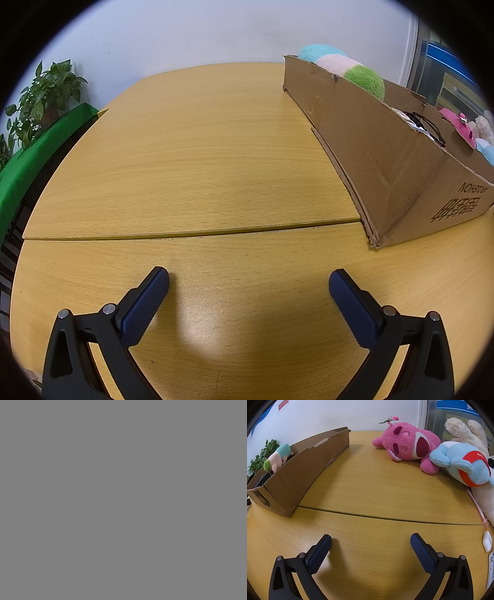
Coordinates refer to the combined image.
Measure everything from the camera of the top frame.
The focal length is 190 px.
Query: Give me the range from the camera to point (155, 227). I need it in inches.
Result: 5.3 in.
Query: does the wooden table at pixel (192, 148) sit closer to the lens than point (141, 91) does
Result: Yes.
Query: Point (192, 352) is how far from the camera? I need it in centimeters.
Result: 8.5 cm.
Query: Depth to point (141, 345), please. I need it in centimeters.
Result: 8.3 cm.
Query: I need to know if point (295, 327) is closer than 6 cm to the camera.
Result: No.
